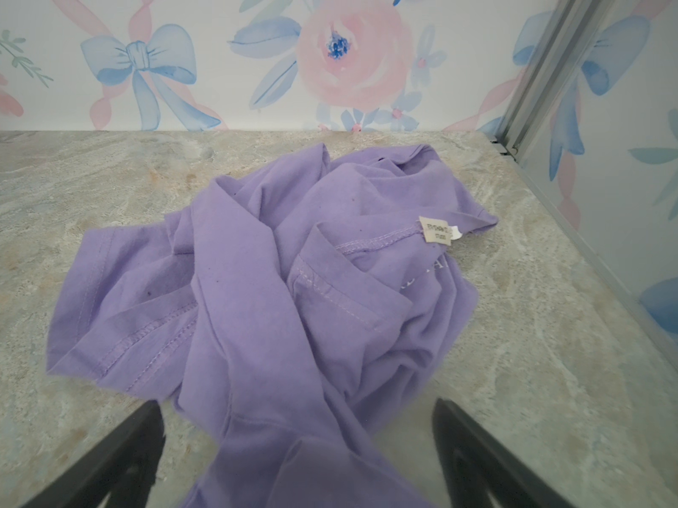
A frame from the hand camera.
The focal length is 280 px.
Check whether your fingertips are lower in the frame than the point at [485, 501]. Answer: no
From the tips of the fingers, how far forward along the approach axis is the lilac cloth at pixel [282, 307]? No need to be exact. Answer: 5 cm
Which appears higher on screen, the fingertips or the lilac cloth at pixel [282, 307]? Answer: the lilac cloth at pixel [282, 307]
